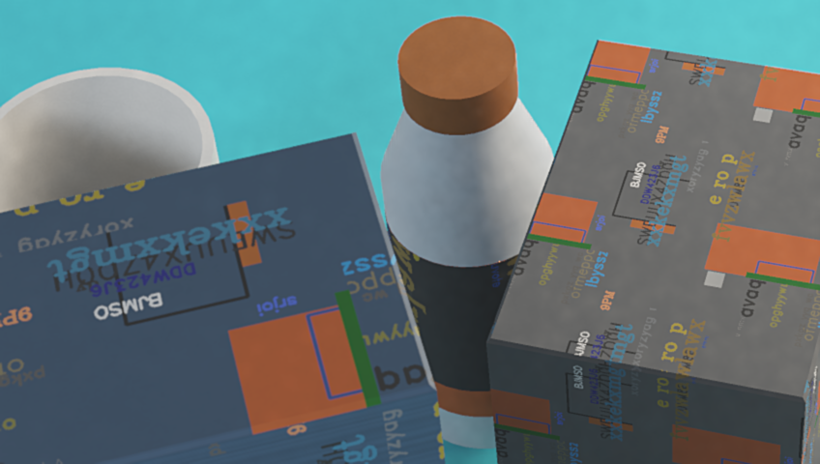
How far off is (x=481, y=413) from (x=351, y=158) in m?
0.323

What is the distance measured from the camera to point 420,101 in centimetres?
60.4

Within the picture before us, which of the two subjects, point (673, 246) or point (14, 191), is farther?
point (14, 191)

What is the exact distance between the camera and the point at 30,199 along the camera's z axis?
0.690 metres

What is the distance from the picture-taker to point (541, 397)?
0.519 meters

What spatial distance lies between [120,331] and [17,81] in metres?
0.477

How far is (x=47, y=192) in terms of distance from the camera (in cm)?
69.5

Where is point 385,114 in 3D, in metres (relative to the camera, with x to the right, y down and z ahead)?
(-0.008, -0.038, 0.786)

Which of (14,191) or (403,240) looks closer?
(403,240)

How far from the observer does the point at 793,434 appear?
0.502m

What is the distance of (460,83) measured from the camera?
0.602m

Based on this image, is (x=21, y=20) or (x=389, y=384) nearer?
(x=389, y=384)

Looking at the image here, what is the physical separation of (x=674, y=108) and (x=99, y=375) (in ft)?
0.782

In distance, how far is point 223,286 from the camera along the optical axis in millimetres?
350

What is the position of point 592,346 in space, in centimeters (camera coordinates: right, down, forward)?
(3.8, 2.4, 50.6)

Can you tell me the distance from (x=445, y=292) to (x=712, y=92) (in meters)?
0.119

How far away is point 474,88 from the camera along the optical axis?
601mm

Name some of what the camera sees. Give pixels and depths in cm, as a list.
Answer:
- bottle [460, 203]: 62.0 cm
